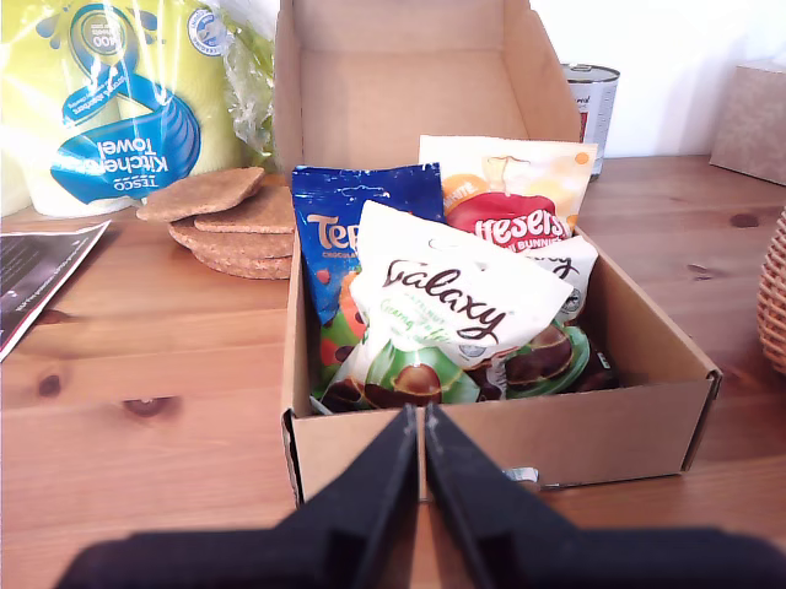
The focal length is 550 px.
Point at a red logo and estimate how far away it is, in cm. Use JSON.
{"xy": [510, 203], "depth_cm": 39.0}
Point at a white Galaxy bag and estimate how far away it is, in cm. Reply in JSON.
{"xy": [461, 301], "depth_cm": 26.6}
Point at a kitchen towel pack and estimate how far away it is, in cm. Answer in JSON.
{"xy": [117, 103], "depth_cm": 51.1}
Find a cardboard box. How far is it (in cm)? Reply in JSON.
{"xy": [491, 435], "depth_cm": 24.8}
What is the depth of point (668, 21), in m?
0.67
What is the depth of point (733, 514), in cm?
26.5
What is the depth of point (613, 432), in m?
0.26
